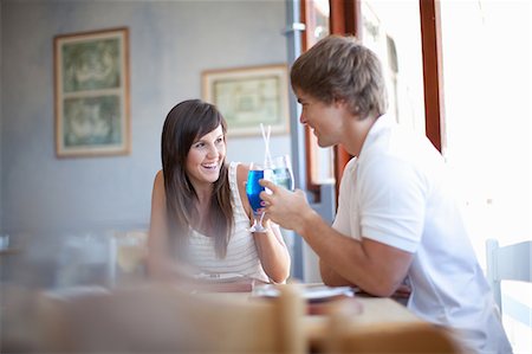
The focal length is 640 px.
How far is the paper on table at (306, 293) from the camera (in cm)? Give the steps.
Opposite edges: (252, 292), (354, 295)
Actual size ≈ 20.3 cm
Size in pixels = √((354 - 252)² + (295 - 292)²) = 102 px
Depth = focal length × actual size / size in pixels = 640 × 20.3 / 102 = 127.4 cm
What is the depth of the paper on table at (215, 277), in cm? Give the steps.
Opposite edges: (194, 277), (243, 277)
Actual size ≈ 15.3 cm
Size in pixels = 243 - 194 = 49 px
Depth = focal length × actual size / size in pixels = 640 × 15.3 / 49 = 199.8 cm
